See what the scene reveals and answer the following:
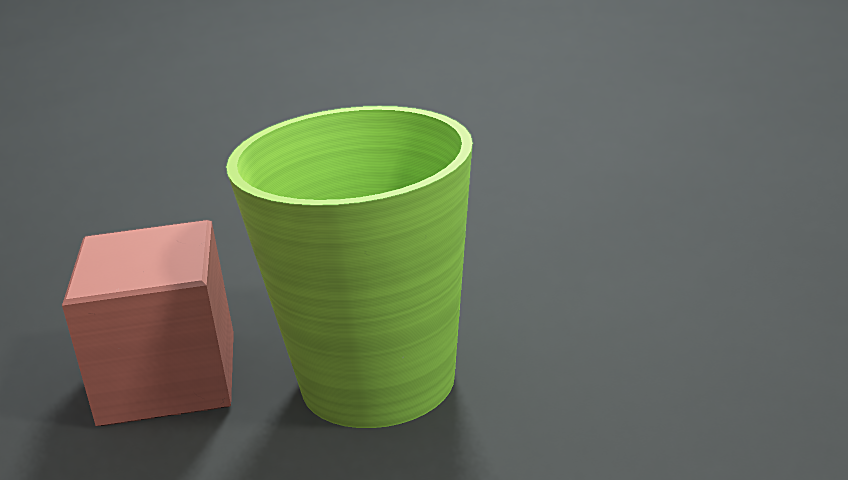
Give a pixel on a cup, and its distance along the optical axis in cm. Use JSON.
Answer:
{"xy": [361, 255], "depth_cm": 29.0}

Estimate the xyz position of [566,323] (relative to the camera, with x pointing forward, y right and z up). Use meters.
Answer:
(0.371, 0.050, -0.029)

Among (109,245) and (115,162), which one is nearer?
(109,245)

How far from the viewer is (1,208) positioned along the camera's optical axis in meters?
0.498

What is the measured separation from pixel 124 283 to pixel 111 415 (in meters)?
0.045

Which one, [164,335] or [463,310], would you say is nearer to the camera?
[164,335]

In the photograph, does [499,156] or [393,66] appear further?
[393,66]

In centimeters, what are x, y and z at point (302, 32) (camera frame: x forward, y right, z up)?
(71.3, -8.1, 13.9)

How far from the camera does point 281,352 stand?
0.369m

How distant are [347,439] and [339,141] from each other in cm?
9.5

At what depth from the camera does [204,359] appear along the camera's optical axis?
1.091 ft

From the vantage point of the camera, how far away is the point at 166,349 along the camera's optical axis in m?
0.329

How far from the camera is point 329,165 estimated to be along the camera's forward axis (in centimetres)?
34.5

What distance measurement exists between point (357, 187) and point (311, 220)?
67 mm

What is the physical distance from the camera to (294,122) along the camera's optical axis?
0.336 metres

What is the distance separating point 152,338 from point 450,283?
9.3 cm

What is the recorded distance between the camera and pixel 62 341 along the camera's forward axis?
1.272 feet

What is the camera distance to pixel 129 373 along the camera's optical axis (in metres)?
0.331
